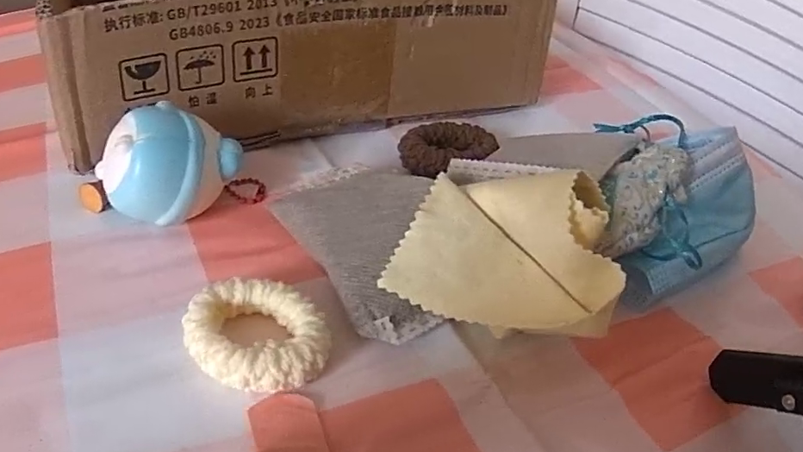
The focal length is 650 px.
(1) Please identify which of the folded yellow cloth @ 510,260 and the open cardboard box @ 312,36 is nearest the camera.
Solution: The folded yellow cloth
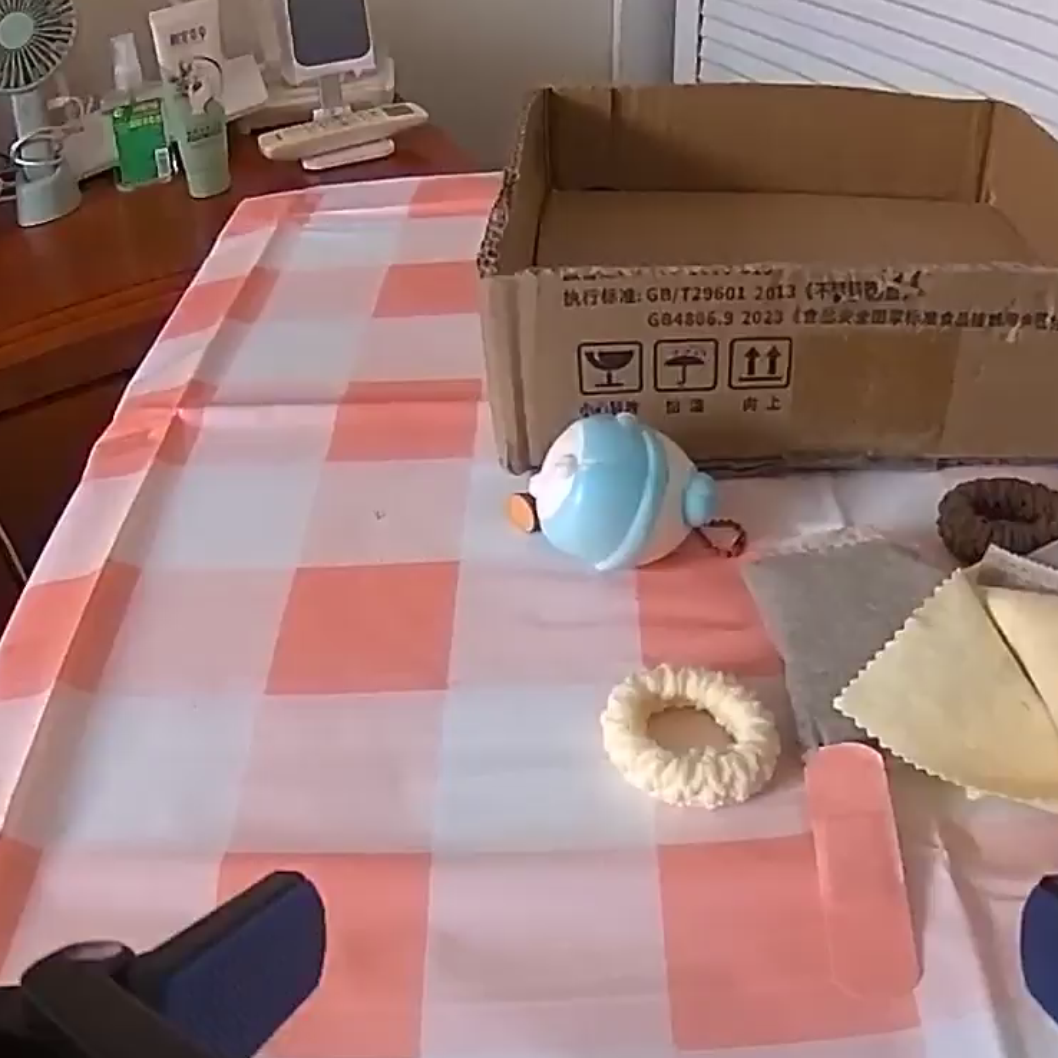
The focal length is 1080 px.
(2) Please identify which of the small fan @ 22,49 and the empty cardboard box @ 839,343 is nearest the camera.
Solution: The empty cardboard box
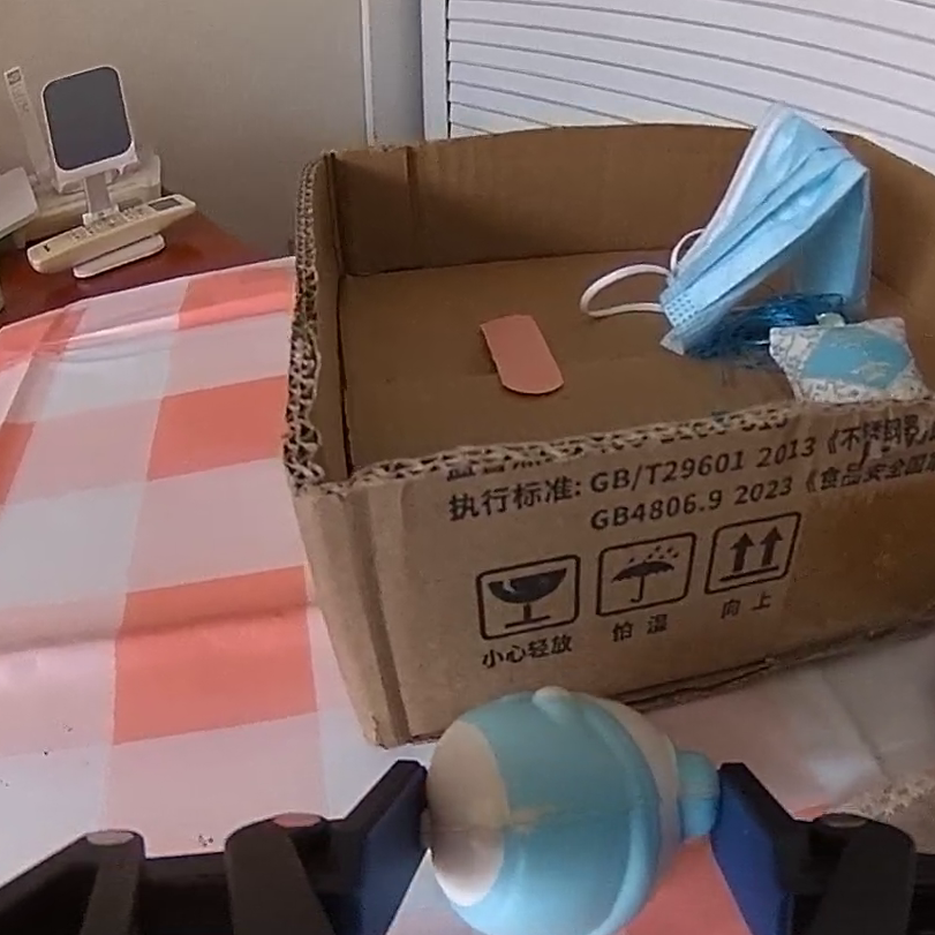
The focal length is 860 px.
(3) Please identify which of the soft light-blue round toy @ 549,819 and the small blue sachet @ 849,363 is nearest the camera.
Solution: The soft light-blue round toy
